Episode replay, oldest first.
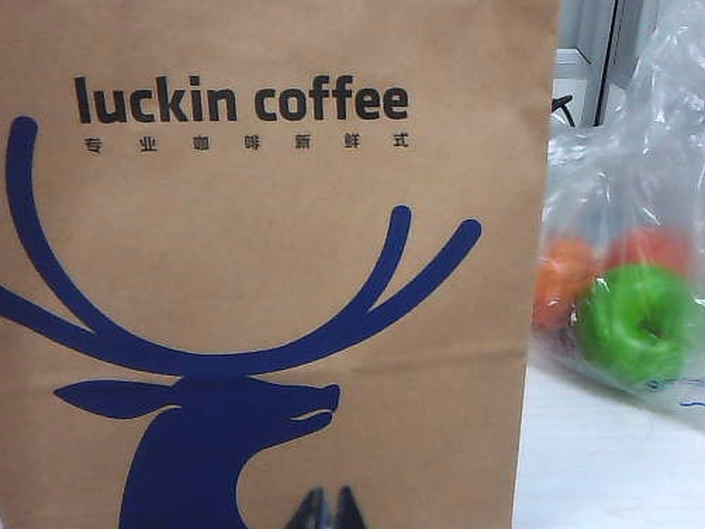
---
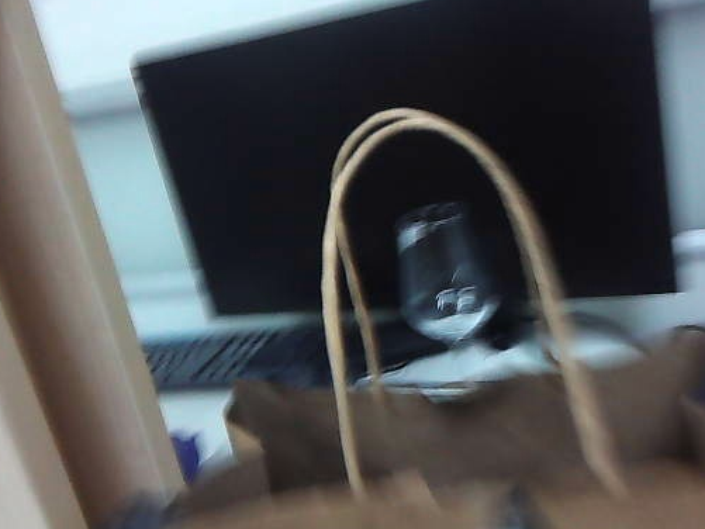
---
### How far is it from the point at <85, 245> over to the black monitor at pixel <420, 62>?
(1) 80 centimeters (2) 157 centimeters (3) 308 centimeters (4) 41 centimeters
(4)

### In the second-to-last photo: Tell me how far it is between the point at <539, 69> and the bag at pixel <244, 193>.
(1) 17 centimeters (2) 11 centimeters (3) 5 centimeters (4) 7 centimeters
(2)

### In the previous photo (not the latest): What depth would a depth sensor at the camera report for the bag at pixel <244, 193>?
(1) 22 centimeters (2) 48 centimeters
(1)

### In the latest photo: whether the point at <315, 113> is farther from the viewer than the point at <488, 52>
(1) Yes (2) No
(1)

